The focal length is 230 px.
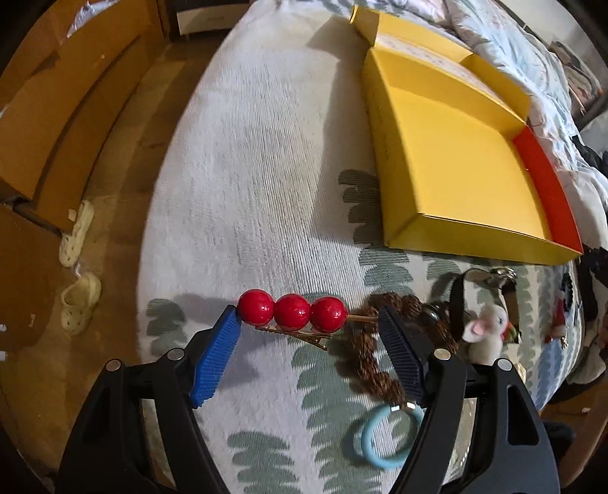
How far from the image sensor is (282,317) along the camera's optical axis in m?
0.11

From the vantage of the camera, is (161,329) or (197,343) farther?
(161,329)

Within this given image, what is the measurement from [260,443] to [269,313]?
0.10 m

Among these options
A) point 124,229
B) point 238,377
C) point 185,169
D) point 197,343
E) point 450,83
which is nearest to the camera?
point 197,343

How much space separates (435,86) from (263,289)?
348 millimetres

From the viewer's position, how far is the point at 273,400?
0.13 m

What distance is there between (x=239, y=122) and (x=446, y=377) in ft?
0.80

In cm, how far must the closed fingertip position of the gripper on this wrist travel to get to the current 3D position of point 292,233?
6.0

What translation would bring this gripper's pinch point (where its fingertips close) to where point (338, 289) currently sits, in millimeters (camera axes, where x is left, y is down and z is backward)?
(-24, -6, -31)

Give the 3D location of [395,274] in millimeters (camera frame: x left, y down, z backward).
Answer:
(-70, 21, -173)

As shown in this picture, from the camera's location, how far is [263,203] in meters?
0.17

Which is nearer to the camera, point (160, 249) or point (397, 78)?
point (160, 249)

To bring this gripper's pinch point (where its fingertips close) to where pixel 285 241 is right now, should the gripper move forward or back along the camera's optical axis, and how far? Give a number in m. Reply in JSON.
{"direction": "forward", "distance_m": 0.036}

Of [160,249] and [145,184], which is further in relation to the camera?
[145,184]

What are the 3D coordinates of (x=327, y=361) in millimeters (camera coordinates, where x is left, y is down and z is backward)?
(-15, 77, -147)

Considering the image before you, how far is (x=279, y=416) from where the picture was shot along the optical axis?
12.9 cm

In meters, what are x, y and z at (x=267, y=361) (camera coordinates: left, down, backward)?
(0.025, 0.076, -0.143)

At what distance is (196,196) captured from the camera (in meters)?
0.18

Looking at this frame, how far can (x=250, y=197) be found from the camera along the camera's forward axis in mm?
176

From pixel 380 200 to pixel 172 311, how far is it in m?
0.19

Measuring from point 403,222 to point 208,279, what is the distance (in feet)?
0.46

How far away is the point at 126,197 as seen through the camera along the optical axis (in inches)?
23.41

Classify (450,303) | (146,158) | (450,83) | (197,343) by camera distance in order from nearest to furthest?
1. (197,343)
2. (450,303)
3. (450,83)
4. (146,158)

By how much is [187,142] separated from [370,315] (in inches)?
8.90

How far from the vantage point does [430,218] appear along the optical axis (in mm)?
123

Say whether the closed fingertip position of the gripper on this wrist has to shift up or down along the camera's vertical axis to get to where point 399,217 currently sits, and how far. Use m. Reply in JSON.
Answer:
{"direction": "up", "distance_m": 0.054}

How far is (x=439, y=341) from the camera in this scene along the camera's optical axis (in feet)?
0.51
